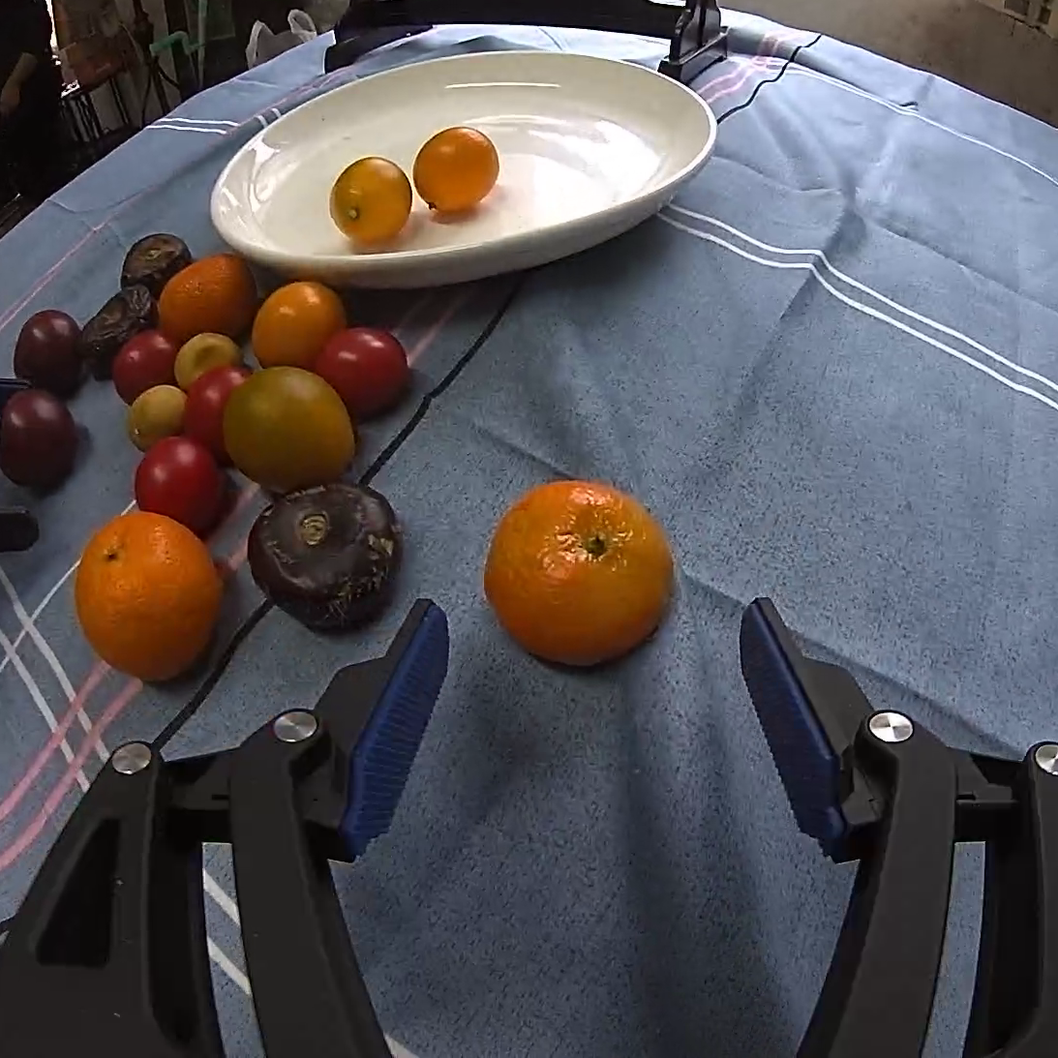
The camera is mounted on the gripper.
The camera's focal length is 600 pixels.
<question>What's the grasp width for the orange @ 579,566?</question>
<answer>approx. 4 cm</answer>
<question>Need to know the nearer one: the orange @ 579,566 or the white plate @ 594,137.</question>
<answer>the orange</answer>
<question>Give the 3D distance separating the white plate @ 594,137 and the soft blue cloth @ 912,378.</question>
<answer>approx. 21 cm</answer>
